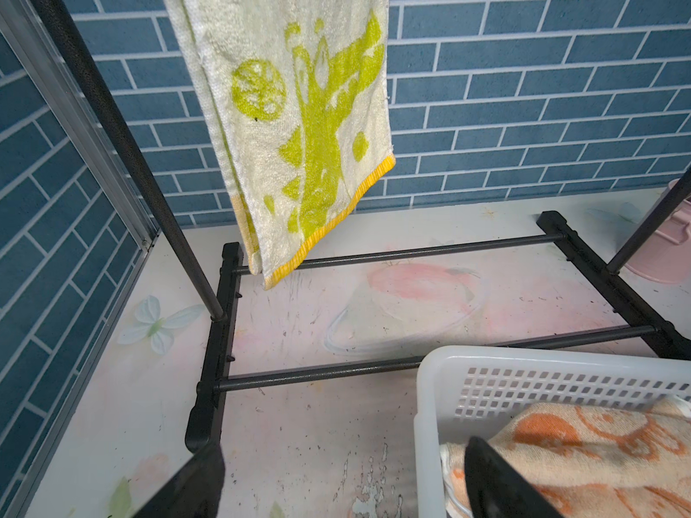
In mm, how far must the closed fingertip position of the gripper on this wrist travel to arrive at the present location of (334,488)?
234

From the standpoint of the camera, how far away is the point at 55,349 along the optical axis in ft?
1.275

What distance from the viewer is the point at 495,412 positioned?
0.916 ft

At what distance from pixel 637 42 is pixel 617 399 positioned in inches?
21.58

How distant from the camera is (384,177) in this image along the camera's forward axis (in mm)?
577

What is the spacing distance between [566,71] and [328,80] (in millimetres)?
482

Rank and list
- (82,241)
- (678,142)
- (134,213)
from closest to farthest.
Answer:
1. (82,241)
2. (134,213)
3. (678,142)

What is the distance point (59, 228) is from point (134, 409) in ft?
0.938

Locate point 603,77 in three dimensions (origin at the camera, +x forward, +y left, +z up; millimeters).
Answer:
(522, -444, 292)

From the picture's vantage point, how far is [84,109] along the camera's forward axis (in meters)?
0.437

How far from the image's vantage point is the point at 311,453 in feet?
0.953

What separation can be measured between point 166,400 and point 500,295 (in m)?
0.465

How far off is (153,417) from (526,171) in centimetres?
74.4

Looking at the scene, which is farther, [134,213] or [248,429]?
[134,213]

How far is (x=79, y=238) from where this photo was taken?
17.97 inches

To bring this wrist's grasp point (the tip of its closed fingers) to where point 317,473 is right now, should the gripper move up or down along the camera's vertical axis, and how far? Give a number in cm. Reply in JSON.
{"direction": "down", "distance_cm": 14.4}

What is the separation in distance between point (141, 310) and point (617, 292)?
68.8 cm

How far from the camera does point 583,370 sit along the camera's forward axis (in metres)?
0.253

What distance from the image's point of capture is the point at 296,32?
0.210 metres

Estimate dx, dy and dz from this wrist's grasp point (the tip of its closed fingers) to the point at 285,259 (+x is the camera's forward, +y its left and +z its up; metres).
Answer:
(0.164, 0.053, 0.055)

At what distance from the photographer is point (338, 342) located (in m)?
0.380

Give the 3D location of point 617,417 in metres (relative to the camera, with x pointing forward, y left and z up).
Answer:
(0.239, -0.230, -0.125)

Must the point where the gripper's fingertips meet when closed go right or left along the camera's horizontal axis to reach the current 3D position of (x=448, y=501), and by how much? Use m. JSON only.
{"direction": "right", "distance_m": 0.071}

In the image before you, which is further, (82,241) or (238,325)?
(82,241)

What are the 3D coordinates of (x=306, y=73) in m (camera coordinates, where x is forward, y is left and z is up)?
(0.228, 0.030, 0.130)

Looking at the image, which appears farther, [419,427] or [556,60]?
[556,60]

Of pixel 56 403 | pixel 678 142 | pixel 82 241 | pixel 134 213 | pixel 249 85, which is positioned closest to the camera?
pixel 249 85
